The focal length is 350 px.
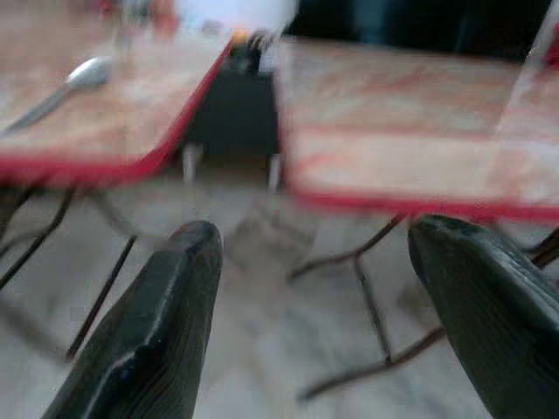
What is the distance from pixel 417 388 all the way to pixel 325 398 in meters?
0.237

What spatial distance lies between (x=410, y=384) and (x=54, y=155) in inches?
37.02

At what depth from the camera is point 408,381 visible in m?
0.896

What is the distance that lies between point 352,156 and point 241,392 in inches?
30.00

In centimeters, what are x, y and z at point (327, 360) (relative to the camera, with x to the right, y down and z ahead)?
(13.0, 40.2, 92.7)

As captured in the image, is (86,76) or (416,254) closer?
(416,254)

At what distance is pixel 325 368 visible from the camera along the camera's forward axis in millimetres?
905

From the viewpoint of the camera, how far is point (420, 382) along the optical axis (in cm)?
89.4

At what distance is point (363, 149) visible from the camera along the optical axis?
277mm

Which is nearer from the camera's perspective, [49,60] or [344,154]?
[344,154]

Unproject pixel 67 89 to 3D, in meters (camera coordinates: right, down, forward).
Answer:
(-0.190, -0.105, 0.321)

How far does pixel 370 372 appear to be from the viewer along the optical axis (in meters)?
0.902

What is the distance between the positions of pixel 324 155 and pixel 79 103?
0.684ft

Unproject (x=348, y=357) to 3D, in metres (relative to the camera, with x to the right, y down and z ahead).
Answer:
(0.185, 0.401, 0.940)

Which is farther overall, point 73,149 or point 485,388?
point 73,149

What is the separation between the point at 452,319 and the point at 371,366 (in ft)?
3.112

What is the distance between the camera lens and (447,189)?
0.784 feet

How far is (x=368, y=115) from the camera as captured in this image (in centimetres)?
34.6

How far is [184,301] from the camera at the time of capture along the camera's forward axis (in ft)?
0.215

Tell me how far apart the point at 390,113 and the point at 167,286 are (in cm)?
33.9

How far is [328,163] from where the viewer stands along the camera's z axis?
24.9 cm

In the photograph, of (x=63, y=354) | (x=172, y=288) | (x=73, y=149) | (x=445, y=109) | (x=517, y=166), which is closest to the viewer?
(x=172, y=288)

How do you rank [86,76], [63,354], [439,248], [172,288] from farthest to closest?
[63,354] > [86,76] > [439,248] > [172,288]
